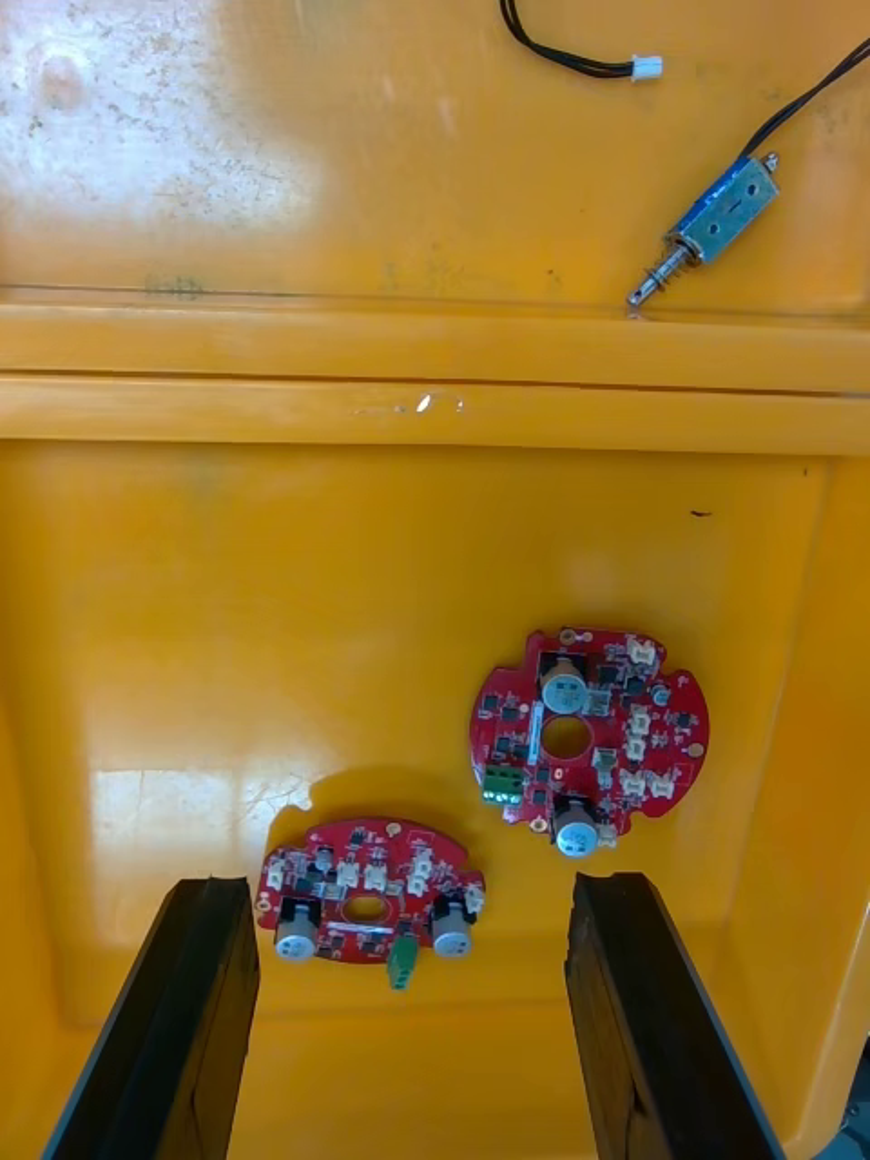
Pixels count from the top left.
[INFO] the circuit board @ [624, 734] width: 9.0 centimetres
